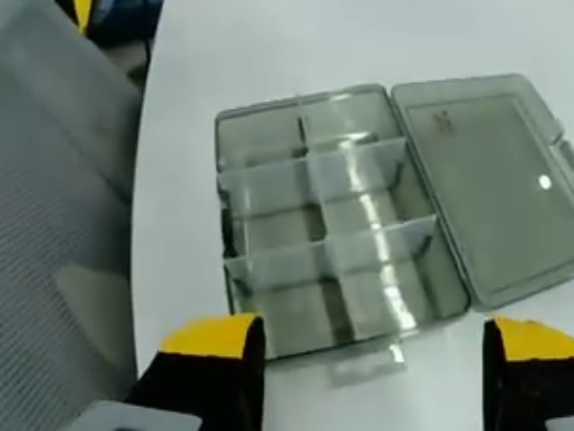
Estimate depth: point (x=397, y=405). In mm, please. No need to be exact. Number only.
202

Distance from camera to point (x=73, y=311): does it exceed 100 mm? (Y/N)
Y

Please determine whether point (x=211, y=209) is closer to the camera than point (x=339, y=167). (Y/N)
N

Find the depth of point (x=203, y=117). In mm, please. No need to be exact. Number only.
322

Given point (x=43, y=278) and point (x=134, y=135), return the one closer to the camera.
point (x=43, y=278)

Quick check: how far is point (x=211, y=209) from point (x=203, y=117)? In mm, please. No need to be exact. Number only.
87

